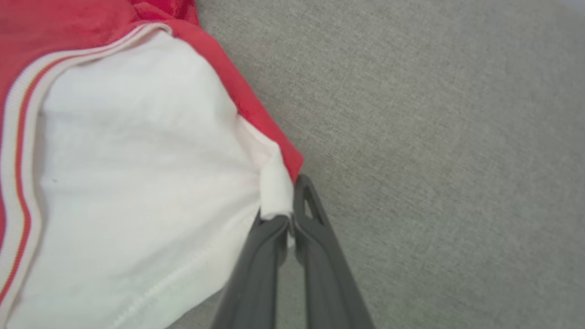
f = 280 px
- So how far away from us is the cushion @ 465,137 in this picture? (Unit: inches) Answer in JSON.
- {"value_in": 6.5}
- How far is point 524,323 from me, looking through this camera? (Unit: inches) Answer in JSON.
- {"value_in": 6.0}
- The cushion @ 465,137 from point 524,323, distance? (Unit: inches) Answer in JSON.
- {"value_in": 4.5}
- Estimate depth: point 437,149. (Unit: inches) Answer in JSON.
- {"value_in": 6.4}
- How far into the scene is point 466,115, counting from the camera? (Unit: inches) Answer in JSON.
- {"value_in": 6.7}
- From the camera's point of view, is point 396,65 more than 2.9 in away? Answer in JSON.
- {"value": true}
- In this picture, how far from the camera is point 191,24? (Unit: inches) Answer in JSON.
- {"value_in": 5.8}
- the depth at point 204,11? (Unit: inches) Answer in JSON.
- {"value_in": 6.3}
